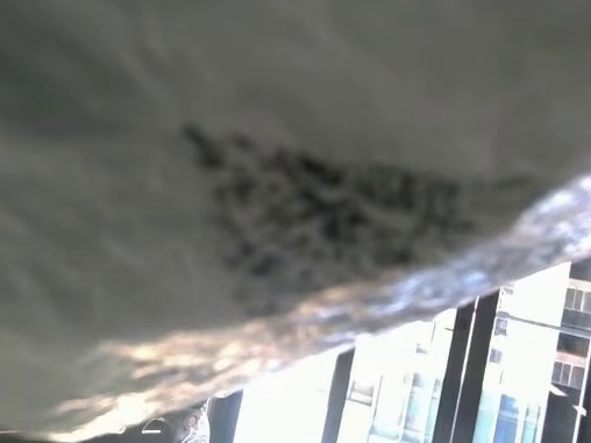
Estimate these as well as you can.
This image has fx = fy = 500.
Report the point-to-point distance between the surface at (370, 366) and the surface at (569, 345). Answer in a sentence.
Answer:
From the surface at (370, 366) to the surface at (569, 345) it is 2.7 ft.
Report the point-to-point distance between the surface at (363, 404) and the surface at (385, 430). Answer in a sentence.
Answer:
From the surface at (363, 404) to the surface at (385, 430) it is 0.5 ft.
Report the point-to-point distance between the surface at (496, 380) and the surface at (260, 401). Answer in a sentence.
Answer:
From the surface at (496, 380) to the surface at (260, 401) it is 3.5 ft.
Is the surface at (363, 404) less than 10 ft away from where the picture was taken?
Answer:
yep
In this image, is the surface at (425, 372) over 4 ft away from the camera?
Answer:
yep
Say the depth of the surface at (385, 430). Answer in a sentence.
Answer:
Looking through the camera, the surface at (385, 430) is about 7.6 ft away.
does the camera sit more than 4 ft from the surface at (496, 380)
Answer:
yep
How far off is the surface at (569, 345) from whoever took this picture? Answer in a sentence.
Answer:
The z-distance from the camera to the surface at (569, 345) is 7.2 ft.
